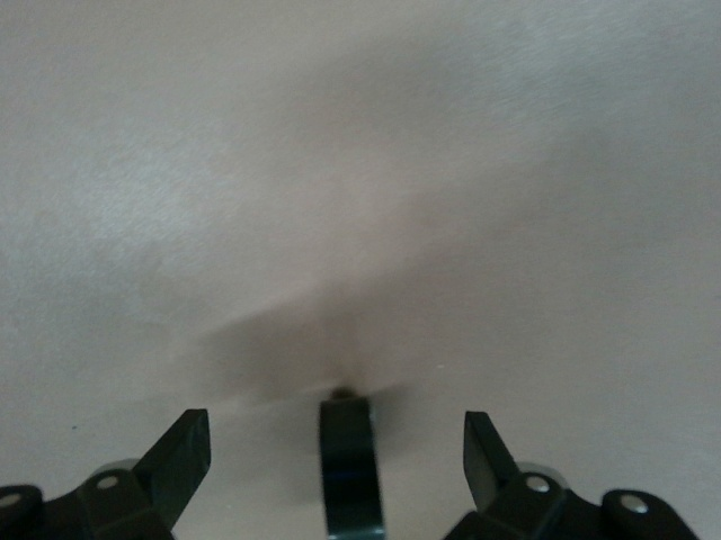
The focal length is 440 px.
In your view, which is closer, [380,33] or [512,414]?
[380,33]

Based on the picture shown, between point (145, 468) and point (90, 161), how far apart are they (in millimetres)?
104

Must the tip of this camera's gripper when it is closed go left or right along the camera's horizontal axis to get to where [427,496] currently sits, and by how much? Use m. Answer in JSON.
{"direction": "right", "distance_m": 0.039}

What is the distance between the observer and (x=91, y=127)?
0.483ft

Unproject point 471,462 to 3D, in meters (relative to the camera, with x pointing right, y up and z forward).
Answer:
(0.035, -0.061, 0.141)

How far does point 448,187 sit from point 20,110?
14.8 cm

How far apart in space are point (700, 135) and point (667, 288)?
59mm

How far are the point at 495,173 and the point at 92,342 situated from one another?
166 millimetres

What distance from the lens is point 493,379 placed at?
0.599 feet

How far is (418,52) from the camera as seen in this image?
5.79 inches

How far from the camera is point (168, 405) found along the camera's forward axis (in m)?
0.177

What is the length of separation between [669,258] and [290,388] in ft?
0.529

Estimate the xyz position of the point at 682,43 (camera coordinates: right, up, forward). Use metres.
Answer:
(0.111, 0.081, 0.151)

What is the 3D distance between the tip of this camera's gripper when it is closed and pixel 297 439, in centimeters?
2.8

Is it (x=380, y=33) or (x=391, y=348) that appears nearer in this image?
(x=380, y=33)

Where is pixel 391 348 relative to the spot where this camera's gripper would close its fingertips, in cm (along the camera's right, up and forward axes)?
(2.1, 3.3, 1.2)

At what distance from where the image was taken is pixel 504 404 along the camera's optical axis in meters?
0.186

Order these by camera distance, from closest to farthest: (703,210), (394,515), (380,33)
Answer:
1. (380,33)
2. (703,210)
3. (394,515)

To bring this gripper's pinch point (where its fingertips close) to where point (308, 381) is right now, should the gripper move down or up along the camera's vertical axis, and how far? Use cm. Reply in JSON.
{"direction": "up", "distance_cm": 1.9}

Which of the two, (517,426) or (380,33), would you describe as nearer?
(380,33)

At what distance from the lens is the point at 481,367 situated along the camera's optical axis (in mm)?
181

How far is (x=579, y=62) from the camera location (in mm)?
151

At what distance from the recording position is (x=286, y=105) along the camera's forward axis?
0.489ft

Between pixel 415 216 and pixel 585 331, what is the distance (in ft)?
0.285

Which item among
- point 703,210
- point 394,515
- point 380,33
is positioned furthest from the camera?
point 394,515

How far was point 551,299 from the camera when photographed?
174 mm

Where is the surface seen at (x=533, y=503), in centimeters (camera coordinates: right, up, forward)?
(3.8, -5.2, 9.8)
